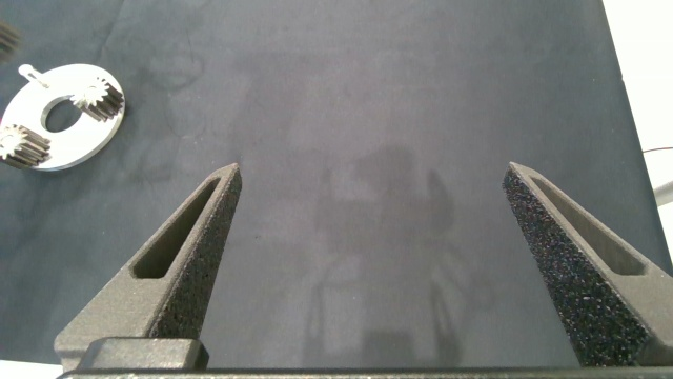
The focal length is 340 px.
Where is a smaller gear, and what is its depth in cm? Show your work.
Pixel: (24, 145)
Endpoints: (25, 127), (25, 167)
Span in the image = 167 - 127 = 40 px
Physical span ≈ 4.2 cm
Distance = focal length * physical span / span in the image = 340 * 4.2 / 40 = 35.7 cm
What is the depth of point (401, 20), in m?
0.413
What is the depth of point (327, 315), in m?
0.303
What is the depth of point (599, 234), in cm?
9.0
